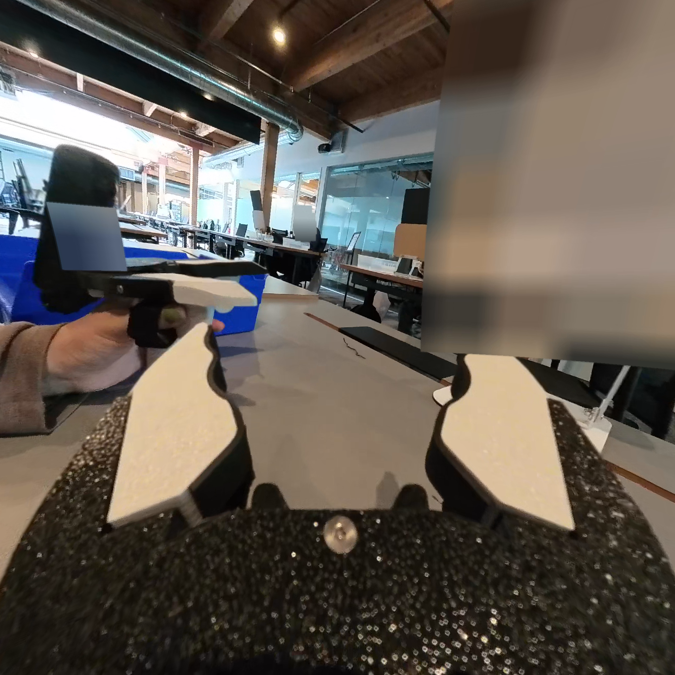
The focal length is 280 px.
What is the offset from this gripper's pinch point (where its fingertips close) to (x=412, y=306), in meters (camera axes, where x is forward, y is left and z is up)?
(2.261, -0.634, 0.255)

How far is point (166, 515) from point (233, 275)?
0.285 metres

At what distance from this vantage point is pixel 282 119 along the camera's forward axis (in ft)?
15.211

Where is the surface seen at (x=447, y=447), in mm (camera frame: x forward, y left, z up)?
(69, -27, -27)

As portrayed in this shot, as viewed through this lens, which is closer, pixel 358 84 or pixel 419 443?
pixel 419 443

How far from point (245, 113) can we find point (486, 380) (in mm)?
6205

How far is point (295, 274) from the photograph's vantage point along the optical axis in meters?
3.582

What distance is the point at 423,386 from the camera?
0.405m

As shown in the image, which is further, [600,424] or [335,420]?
[600,424]

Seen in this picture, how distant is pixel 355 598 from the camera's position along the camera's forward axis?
0.140 ft

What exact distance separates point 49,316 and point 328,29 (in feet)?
16.676

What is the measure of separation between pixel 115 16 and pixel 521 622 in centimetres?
564.2

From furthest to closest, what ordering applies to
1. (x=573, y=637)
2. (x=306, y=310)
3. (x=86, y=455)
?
(x=306, y=310) > (x=86, y=455) > (x=573, y=637)

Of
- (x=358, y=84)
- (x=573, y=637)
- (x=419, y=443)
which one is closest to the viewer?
(x=573, y=637)

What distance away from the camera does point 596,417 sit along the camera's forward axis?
350mm

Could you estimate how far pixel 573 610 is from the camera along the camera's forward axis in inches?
1.69

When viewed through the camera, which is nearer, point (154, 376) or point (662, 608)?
point (662, 608)

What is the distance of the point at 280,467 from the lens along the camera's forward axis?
213mm

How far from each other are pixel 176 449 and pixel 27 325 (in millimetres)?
250

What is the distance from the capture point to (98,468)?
0.063 m

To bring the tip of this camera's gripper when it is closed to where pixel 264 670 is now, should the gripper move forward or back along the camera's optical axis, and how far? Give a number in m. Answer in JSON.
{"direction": "back", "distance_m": 0.107}

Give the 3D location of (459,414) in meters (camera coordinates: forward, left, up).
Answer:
(0.077, -0.033, -0.021)

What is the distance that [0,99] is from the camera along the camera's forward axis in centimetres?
446.0

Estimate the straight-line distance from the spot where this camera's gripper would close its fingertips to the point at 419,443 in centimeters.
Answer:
18.9

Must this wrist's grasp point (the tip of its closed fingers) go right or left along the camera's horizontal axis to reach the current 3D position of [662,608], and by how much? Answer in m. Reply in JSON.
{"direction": "right", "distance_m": 0.052}

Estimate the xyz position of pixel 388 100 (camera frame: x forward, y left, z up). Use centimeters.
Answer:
(448.3, -81.0, 375.9)

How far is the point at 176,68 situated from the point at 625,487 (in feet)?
18.062
